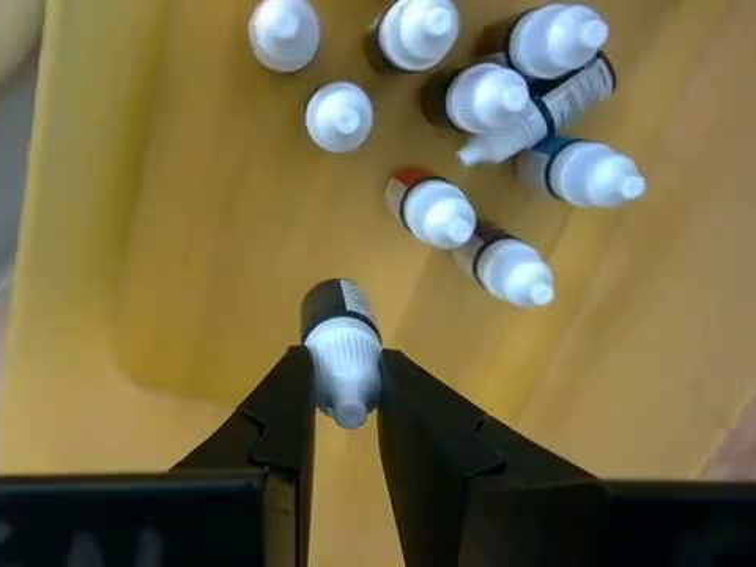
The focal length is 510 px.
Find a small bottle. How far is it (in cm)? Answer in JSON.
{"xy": [427, 203], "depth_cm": 13.8}
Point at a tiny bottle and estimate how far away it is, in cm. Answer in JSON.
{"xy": [501, 262], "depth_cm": 14.9}
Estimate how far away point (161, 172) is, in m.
0.167
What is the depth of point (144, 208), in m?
0.170
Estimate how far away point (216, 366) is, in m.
0.193
